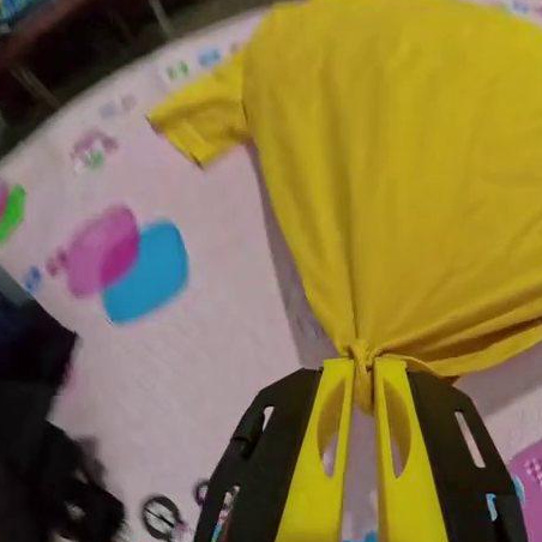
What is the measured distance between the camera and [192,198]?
1.358 feet

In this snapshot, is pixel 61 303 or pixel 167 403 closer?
pixel 167 403

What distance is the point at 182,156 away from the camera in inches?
17.74

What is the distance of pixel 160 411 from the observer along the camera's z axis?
1.048ft

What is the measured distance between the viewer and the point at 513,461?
0.692ft

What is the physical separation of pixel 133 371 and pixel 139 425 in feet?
0.189

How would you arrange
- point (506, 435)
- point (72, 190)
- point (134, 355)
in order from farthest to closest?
1. point (72, 190)
2. point (134, 355)
3. point (506, 435)

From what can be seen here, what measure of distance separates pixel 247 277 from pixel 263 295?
0.088 feet

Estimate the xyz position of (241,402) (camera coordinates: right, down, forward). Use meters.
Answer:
(-0.030, 0.119, 0.300)

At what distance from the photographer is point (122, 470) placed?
1.007 ft

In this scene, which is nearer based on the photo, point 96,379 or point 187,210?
point 96,379

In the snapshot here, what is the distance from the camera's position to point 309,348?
304 millimetres

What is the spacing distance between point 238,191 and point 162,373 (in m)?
0.216

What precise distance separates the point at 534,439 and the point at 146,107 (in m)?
0.678

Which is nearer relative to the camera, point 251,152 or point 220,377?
point 220,377

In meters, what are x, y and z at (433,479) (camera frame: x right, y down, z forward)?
(0.037, 0.047, 0.062)

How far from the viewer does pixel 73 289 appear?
417mm

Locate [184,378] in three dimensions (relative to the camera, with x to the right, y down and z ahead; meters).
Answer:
(-0.090, 0.102, 0.326)

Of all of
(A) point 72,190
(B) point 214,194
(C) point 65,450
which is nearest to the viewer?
(C) point 65,450

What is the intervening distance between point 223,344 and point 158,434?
0.114 meters

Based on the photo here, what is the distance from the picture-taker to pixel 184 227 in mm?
399

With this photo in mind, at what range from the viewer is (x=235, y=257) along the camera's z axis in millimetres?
363

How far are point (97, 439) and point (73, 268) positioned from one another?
22.4cm
